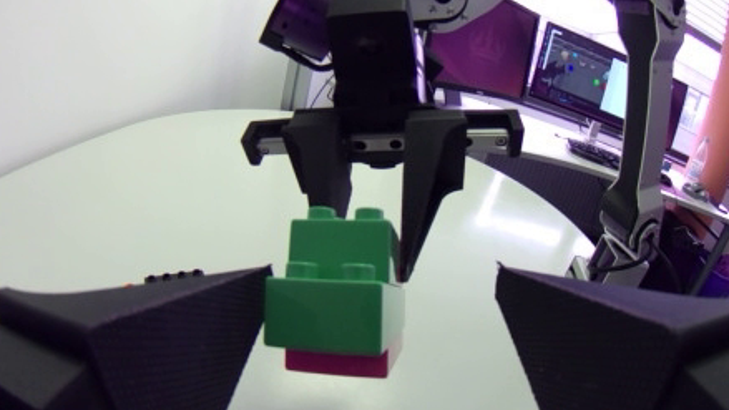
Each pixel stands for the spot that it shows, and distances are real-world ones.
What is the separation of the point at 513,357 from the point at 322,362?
32.4 centimetres

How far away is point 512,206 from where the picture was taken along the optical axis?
28.28 inches

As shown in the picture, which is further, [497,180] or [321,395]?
[497,180]

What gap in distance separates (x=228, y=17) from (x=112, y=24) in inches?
15.62

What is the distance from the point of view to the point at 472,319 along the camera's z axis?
0.400 meters

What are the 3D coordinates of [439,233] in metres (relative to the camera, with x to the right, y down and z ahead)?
(0.112, 0.043, 0.562)

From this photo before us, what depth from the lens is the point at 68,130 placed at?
0.546m

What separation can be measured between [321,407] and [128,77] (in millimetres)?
741

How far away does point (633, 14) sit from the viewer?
12.32 inches

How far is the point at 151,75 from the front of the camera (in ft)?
2.377

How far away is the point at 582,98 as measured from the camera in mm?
1523

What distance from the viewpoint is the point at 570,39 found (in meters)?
1.416

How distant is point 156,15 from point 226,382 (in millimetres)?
847

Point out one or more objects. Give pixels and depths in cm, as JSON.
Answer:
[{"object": "bright green brick", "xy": [342, 289], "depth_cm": 9.6}]

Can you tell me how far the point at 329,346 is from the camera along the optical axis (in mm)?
96

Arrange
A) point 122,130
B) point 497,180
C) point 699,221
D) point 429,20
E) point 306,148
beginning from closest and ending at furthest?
1. point 306,148
2. point 429,20
3. point 122,130
4. point 497,180
5. point 699,221

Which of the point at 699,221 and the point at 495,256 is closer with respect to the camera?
the point at 495,256

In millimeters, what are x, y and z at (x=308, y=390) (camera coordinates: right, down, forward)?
(-48, 154, 283)
